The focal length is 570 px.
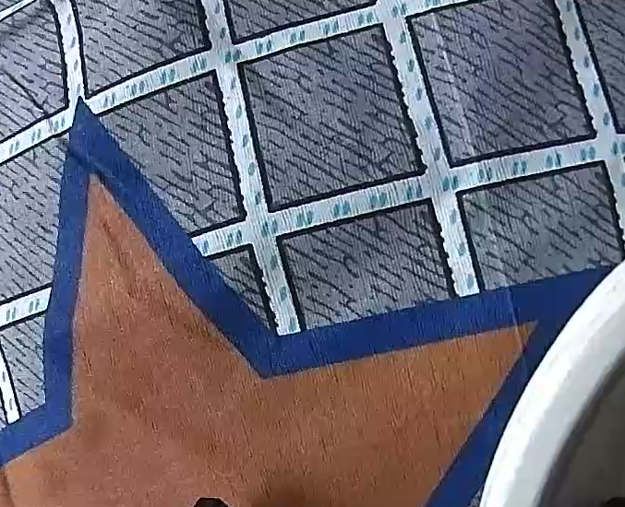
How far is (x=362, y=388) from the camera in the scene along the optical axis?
335mm

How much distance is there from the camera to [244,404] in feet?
1.151

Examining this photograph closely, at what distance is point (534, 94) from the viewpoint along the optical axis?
1.025ft

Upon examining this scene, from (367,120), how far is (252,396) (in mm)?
183

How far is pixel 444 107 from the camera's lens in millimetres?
325

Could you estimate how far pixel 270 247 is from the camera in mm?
346

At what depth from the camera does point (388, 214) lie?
1.091ft

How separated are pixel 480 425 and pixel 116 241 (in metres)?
0.263

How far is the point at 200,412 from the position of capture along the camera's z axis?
0.357 metres

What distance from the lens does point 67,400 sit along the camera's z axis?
0.379 meters

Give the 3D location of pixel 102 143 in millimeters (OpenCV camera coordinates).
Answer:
(-147, -79, 374)

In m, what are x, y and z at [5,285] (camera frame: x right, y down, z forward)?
(-0.238, 0.014, 0.394)

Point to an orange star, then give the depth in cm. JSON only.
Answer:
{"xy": [242, 430], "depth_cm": 35.1}

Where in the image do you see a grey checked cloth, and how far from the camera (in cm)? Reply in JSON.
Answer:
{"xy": [334, 98], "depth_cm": 34.0}

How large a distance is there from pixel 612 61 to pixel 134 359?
0.359 m
